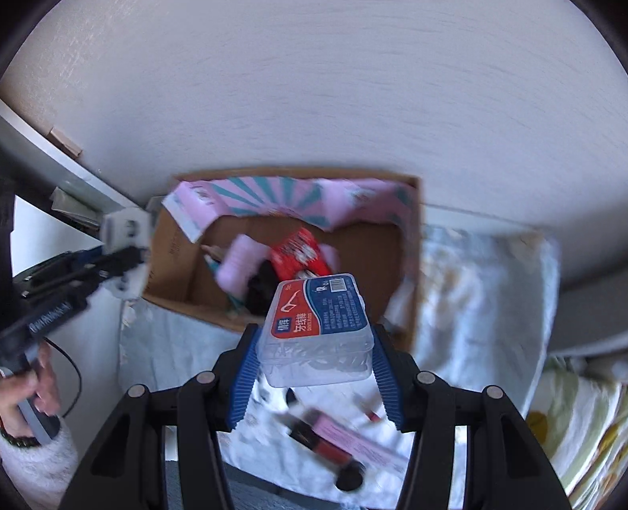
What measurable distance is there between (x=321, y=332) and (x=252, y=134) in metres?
0.21

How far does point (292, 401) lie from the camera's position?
0.25m

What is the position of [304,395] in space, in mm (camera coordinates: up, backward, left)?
(-167, -257, 11)

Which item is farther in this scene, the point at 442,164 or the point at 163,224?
the point at 163,224

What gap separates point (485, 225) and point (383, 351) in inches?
9.87

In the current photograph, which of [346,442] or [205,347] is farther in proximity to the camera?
[205,347]

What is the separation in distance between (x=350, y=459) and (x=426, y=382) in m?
0.23

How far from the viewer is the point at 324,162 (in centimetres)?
24.0

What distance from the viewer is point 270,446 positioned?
0.783ft

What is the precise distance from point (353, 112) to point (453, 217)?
0.17 m

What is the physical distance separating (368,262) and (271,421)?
0.23 m

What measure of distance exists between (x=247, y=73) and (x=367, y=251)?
227 mm

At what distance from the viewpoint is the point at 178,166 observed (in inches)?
11.60

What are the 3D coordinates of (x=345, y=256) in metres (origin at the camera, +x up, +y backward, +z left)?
(-0.002, -0.293, -0.038)

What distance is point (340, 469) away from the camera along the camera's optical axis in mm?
203

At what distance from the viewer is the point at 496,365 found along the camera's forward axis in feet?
0.69

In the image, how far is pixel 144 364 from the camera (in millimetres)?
320

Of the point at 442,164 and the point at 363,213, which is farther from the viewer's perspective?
the point at 363,213

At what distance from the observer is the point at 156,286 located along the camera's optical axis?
0.27 metres

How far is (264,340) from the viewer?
100mm

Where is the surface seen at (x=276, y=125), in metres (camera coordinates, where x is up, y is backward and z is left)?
(0.121, -0.205, 0.034)
